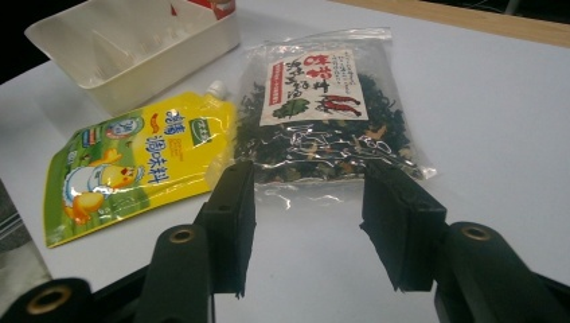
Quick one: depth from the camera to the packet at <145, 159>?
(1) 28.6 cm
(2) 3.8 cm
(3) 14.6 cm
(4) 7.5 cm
(1)

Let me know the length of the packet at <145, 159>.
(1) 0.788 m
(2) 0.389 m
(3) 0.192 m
(3)

